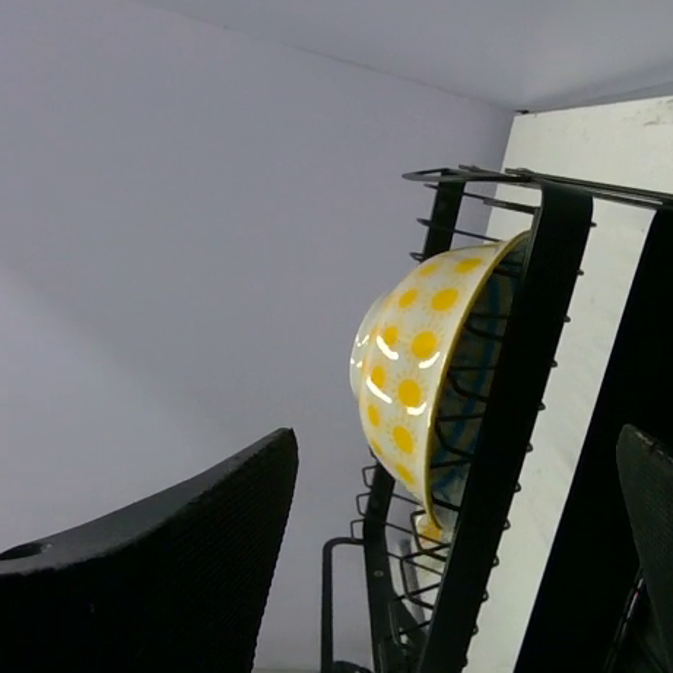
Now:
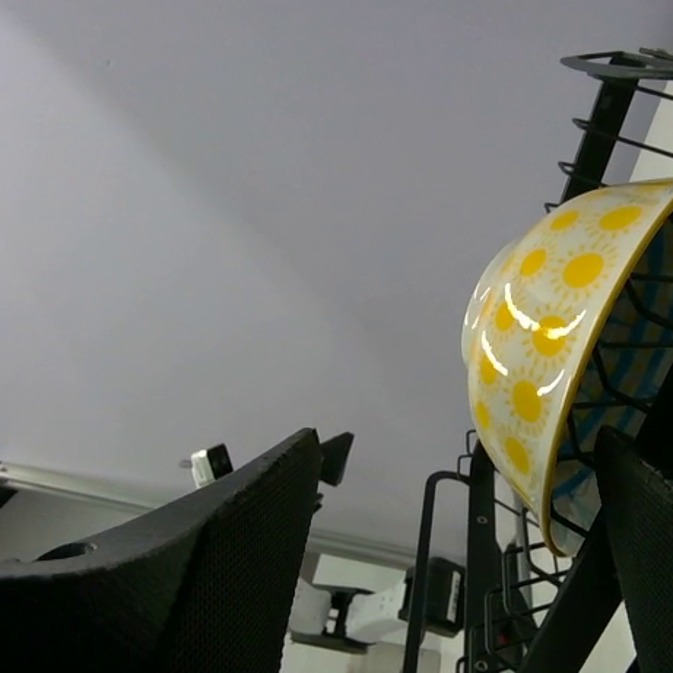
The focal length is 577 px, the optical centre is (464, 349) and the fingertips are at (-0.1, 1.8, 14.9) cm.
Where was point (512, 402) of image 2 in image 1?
[398, 397]
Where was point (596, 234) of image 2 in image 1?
[451, 277]
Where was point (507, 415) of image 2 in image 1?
[394, 407]
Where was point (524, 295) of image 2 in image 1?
[403, 320]
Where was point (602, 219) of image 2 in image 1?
[454, 268]
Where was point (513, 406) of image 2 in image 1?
[399, 400]
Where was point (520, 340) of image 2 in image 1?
[402, 351]
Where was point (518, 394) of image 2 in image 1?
[403, 390]
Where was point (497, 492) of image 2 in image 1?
[389, 546]
